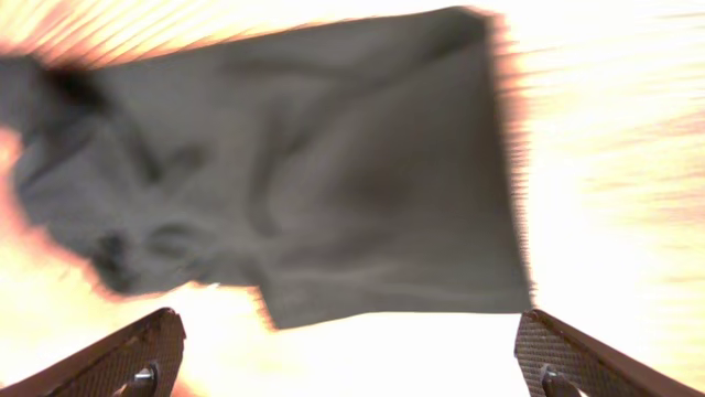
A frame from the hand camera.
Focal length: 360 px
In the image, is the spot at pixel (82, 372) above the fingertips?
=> No.
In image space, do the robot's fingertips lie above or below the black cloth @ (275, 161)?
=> Below.
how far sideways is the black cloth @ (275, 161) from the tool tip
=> Left: 0.05 meters.
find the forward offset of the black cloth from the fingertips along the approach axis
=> 0.16 meters.
